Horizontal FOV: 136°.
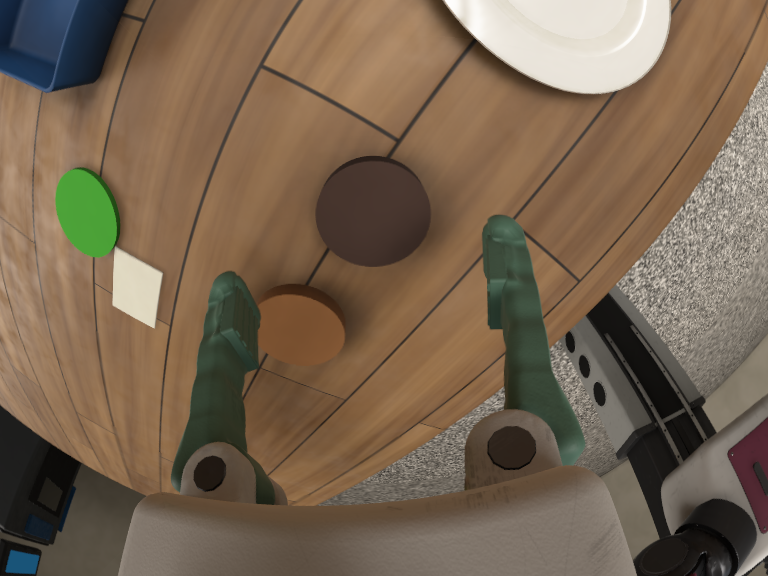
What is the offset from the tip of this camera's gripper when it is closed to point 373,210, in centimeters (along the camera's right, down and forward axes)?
(0.3, -3.6, 4.3)

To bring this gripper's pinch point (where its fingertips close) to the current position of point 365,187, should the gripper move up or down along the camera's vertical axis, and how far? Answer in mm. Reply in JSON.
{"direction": "up", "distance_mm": 47}

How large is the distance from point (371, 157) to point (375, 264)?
0.213 ft

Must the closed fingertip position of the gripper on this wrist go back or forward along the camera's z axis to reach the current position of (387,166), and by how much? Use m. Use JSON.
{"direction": "forward", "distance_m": 0.028}

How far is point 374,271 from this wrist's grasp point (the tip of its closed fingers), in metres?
0.08

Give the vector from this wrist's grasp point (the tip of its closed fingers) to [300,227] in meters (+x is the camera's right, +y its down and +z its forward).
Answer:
(-0.043, -0.030, 0.061)

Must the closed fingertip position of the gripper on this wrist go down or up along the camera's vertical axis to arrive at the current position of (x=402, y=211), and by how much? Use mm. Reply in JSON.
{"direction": "up", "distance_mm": 36}

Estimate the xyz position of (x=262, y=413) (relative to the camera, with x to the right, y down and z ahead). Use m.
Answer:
(-0.132, 0.137, 0.318)

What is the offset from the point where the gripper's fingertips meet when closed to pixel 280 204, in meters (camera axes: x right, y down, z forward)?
(-0.054, -0.044, 0.052)

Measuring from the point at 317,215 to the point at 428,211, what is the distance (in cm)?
6.3

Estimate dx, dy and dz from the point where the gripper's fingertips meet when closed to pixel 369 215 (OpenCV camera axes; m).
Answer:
(0.001, -0.033, 0.044)

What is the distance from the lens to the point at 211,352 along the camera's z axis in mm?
95

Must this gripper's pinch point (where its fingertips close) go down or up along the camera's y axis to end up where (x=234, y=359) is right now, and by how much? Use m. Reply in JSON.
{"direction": "down", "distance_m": 0.033}

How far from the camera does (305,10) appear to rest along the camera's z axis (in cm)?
12.1

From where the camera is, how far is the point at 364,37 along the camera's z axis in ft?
0.44

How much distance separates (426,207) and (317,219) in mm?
62

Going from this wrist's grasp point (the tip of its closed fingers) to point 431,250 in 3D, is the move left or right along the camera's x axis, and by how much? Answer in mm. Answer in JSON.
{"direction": "right", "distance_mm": 40}

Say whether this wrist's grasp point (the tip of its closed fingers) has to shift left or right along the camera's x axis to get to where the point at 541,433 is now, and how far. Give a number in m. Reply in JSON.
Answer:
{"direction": "right", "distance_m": 0.039}

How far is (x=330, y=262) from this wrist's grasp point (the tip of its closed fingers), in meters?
0.08

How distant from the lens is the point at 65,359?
0.899 feet
